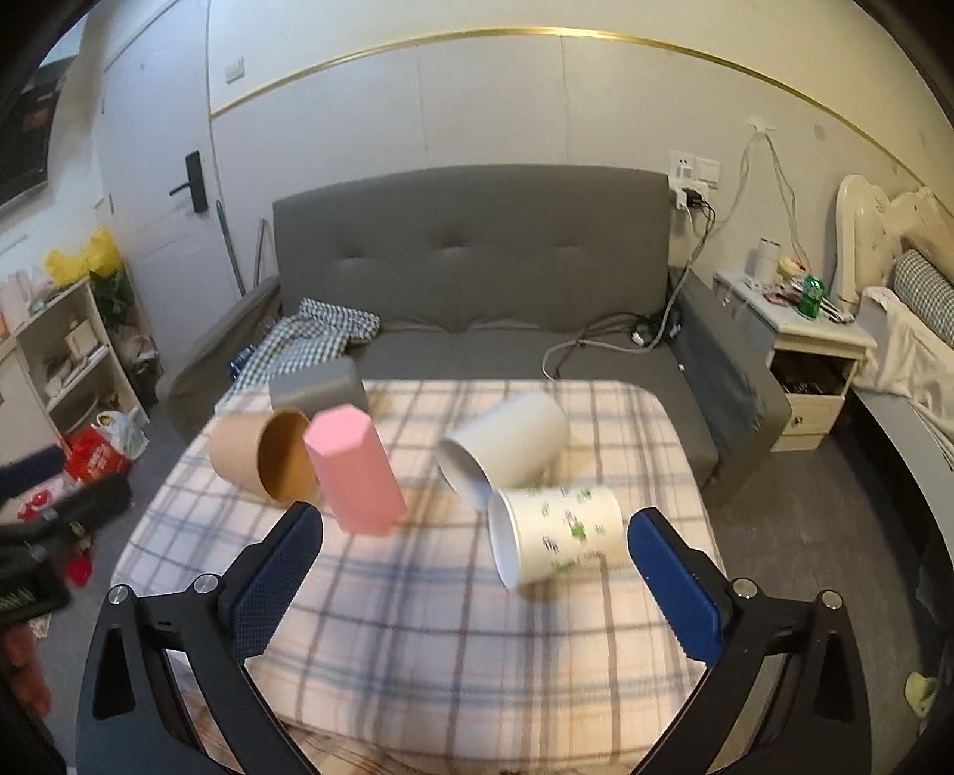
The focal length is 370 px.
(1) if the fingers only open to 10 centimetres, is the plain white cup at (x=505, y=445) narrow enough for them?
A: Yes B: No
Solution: A
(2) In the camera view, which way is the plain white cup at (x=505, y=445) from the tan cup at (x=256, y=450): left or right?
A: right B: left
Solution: A
